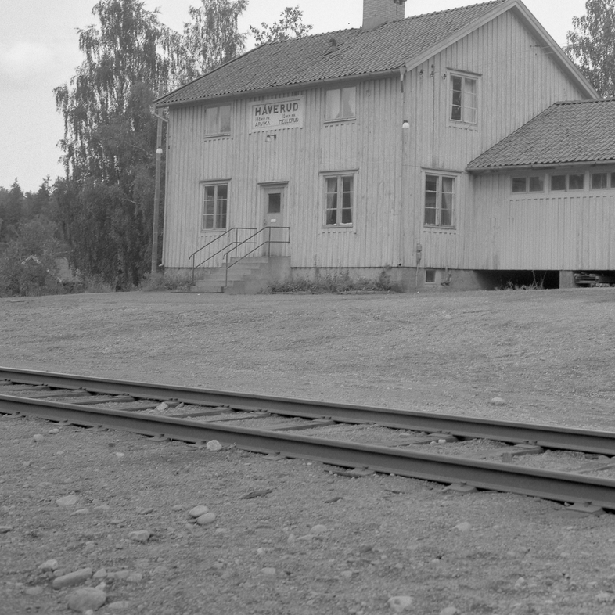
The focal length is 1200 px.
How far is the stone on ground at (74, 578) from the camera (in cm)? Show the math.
Edges: (51, 585), (92, 572)
Actual size: about 20.4 cm
Size in pixels = sqrt((92 - 51)^2 + (585 - 572)^2) = 43 px
Depth = focal length * actual size / size in pixels = 1200 * 20.4 / 43 = 569.3 cm
